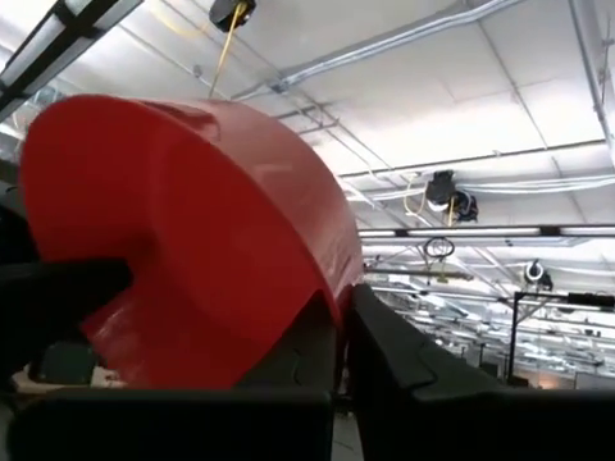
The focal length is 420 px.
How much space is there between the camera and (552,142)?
10.629ft

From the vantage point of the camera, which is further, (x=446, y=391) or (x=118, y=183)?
(x=118, y=183)

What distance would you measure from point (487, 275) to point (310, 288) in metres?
4.994

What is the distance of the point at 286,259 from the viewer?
136mm

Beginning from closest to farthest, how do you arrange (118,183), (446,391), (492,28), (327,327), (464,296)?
1. (446,391)
2. (327,327)
3. (118,183)
4. (492,28)
5. (464,296)

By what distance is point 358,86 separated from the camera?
2.993 meters

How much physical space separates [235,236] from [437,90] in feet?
10.168

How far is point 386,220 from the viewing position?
4.577 metres

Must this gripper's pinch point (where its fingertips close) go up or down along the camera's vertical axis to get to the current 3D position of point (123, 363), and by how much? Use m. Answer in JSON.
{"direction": "down", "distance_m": 0.032}

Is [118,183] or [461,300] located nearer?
[118,183]

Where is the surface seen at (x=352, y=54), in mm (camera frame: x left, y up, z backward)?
(-295, 1152, -2715)

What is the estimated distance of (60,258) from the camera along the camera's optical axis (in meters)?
0.153

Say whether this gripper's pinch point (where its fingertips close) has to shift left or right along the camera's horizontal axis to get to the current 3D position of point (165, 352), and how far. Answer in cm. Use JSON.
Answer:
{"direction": "left", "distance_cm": 6.1}

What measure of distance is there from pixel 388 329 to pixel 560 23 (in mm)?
2953

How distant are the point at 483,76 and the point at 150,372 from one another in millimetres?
3077

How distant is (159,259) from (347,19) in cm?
270.4

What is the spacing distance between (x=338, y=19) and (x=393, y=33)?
1.147 feet

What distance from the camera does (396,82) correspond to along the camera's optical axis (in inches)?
114.72

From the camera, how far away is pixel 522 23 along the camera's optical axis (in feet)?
7.902

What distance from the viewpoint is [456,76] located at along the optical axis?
2.792m

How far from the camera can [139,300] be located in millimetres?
164

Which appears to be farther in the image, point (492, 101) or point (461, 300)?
point (461, 300)

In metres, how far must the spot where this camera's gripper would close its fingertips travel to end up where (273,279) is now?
0.038

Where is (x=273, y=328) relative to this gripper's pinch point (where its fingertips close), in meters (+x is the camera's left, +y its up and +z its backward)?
(0.019, -0.017, -0.041)

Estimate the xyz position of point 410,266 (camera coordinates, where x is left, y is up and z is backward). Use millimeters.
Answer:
(-1166, -415, -4742)

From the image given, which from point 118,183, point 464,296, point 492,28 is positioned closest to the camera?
point 118,183

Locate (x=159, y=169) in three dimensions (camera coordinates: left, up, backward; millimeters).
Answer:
(49, 20, -135)
